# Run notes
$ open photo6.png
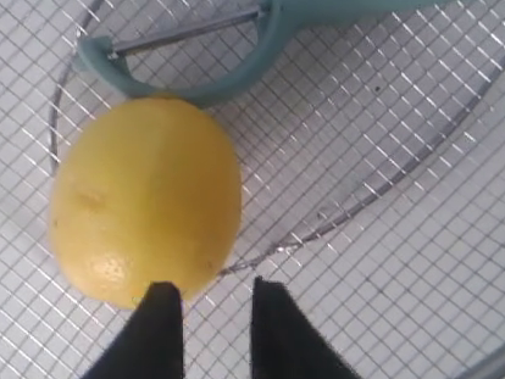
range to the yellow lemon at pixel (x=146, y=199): 15.1 cm
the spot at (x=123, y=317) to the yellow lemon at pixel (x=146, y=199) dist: 8.8 cm
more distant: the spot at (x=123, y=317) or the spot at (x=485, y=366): the spot at (x=123, y=317)
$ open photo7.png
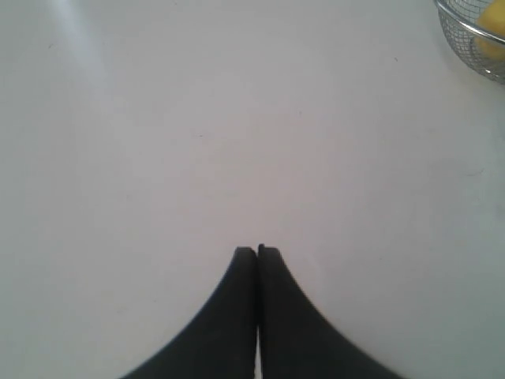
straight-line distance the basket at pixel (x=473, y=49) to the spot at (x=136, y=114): 31.2 cm
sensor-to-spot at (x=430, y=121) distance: 31.3 cm
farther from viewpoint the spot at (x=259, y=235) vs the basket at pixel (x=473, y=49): the basket at pixel (x=473, y=49)
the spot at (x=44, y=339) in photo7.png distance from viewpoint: 20.9 cm
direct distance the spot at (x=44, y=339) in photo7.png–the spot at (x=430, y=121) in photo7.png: 30.3 cm
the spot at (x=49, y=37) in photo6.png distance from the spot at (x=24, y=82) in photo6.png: 1.7 cm
